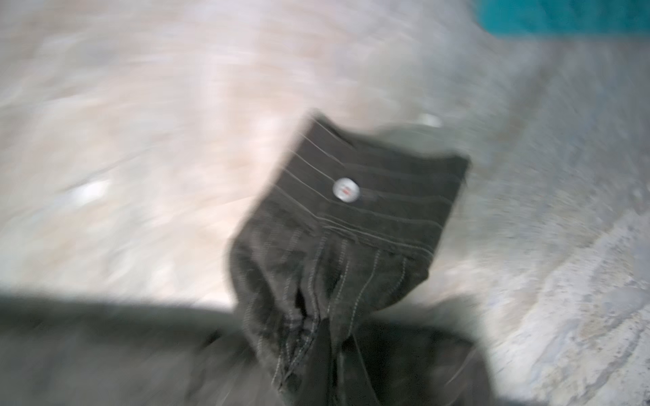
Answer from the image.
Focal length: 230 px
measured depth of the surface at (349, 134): 14.7 centimetres
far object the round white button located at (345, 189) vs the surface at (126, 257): the surface at (126, 257)
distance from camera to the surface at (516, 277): 13.6 centimetres
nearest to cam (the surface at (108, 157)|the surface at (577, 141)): the surface at (577, 141)
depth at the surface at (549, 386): 13.5 centimetres
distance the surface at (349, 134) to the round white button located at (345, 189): 3.5 centimetres
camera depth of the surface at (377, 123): 14.5 centimetres
